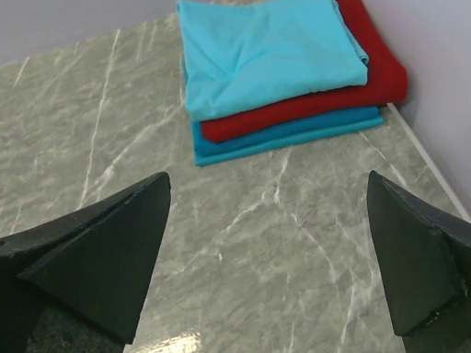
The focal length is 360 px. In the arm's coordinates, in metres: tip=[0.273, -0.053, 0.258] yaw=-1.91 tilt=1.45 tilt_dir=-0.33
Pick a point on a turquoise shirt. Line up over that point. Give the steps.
Turquoise shirt: pixel (263, 48)
Going straight down, the gripper lands at: (301, 293)
Error right in the image ≈ -0.034 m
Error up in the image ≈ 0.267 m
Image right, in the arm's axes = (cos(yaw), sin(yaw)) = (cos(-1.91), sin(-1.91)) = (-0.333, -0.943)
Image up, in the arm's axes = (-sin(yaw), cos(yaw)) = (0.943, -0.333)
Move = error right * image right + error up * image up = -0.034 * (-0.333, -0.943) + 0.267 * (0.943, -0.333) = (0.263, -0.057) m
Target = tip + move = (0.273, -0.053) + (0.263, -0.057) = (0.536, -0.110) m
Distance to move = sqrt(0.263^2 + (-0.057)^2) = 0.269 m
Lined up already (within 0.02 m)? 0.269 >= 0.02, so no
